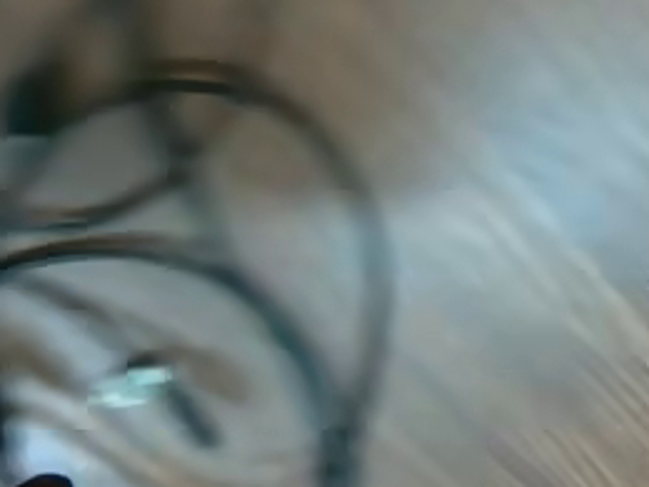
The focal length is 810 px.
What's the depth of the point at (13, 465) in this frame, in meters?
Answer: 0.312
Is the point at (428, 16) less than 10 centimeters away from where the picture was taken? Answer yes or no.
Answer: no
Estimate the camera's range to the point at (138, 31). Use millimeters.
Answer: 272
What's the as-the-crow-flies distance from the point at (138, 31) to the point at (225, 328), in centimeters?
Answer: 10.3
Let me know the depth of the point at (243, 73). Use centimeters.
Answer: 27.4
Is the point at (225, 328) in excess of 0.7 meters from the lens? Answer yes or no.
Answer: no
